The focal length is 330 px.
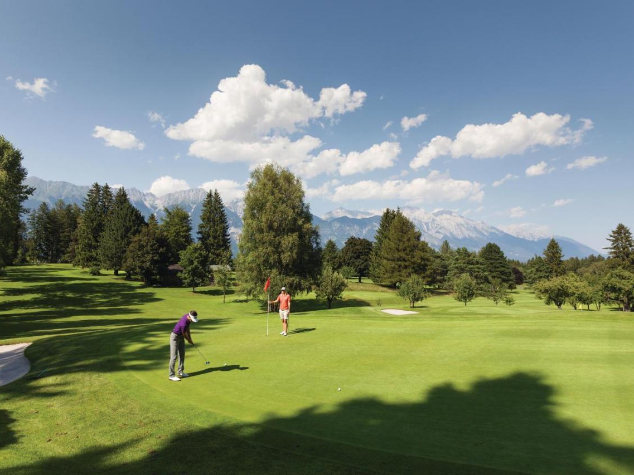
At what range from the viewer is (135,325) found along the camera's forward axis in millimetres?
25267

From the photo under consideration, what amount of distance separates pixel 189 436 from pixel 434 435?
518cm

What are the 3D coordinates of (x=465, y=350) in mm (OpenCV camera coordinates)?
(5717, 4374, 13123)

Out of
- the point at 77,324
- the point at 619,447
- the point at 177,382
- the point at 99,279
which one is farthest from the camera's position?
the point at 99,279

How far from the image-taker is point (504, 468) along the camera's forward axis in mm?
5754

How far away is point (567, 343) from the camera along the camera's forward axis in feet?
44.9

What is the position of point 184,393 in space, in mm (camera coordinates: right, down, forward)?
(-3904, 4580, 9682)

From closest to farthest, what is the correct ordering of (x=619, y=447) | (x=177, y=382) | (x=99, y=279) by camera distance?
(x=619, y=447)
(x=177, y=382)
(x=99, y=279)

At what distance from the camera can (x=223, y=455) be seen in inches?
253

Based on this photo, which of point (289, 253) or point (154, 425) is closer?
point (154, 425)

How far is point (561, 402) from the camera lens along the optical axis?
827 centimetres

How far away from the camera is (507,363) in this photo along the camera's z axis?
11.4 meters

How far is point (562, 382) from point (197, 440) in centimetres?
969

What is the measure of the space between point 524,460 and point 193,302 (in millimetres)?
53425

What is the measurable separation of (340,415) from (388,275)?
242 feet

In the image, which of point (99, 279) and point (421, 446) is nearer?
point (421, 446)

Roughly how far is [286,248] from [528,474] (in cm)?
3450

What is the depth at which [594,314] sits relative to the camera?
2173 centimetres

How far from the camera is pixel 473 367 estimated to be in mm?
11093

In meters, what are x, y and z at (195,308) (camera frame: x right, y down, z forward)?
(-17.68, 10.33, 48.14)

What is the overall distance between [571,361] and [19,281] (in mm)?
75834

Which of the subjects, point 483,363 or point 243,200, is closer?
point 483,363

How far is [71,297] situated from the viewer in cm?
4849
